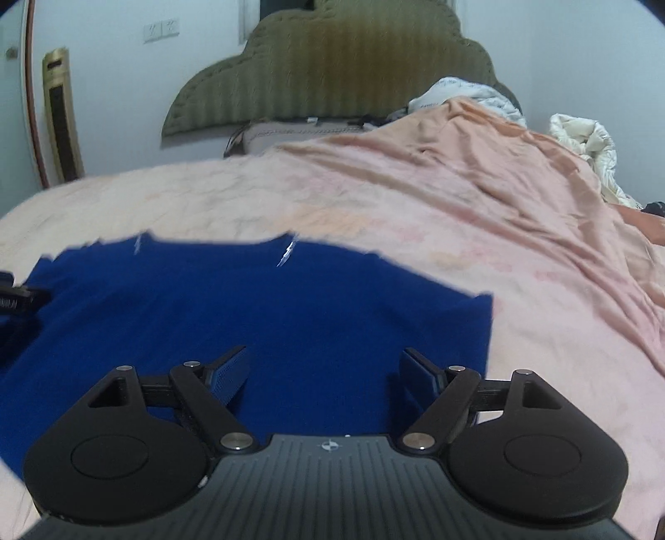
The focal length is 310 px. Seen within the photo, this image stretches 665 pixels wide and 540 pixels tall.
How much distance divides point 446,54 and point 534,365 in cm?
170.7

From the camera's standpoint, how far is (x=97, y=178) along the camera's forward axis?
569 millimetres

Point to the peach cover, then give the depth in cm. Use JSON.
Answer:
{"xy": [499, 146], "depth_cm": 50.5}

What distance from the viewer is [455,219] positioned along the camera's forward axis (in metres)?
0.348

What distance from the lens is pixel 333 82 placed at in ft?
4.007

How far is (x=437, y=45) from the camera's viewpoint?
1200mm

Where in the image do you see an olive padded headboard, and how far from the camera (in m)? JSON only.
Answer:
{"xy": [333, 75], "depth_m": 1.200}

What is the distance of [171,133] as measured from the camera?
115.5 centimetres

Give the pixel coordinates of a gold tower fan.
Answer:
(60, 112)

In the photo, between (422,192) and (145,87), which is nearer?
(422,192)

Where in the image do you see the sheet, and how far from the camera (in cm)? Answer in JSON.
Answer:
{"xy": [540, 270], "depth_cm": 25.9}

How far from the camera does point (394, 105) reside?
136.3cm

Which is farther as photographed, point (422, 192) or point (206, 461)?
point (422, 192)

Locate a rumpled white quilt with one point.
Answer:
(582, 141)

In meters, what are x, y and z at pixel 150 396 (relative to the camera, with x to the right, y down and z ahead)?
(-0.057, 0.038, 0.082)

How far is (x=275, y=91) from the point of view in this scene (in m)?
1.181

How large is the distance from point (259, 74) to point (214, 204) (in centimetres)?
108.1

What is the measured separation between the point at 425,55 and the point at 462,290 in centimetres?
156.2

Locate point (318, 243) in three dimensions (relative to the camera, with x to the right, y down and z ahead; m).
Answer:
(-0.009, -0.034, 0.295)

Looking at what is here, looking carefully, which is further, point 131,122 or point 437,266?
point 131,122

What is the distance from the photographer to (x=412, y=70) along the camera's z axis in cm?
126.3
